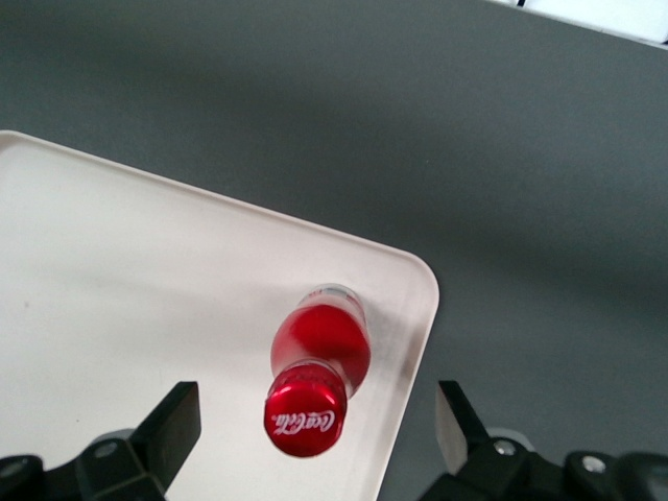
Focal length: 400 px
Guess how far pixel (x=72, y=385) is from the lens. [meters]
0.313
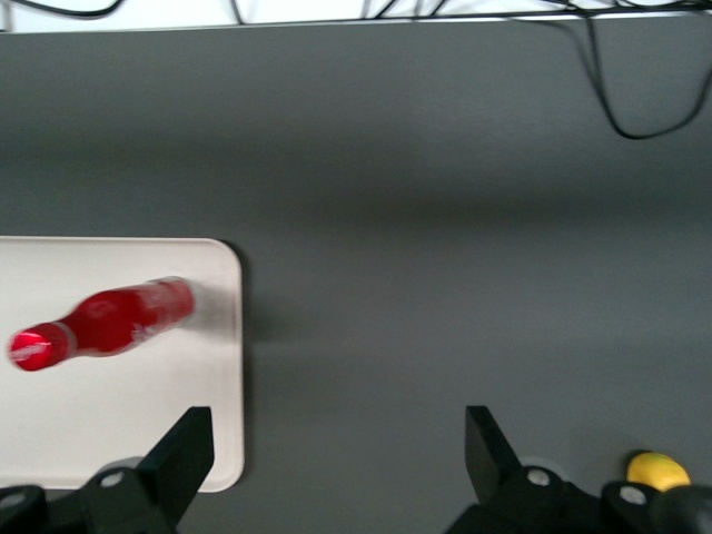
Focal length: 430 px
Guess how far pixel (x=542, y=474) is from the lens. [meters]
0.094
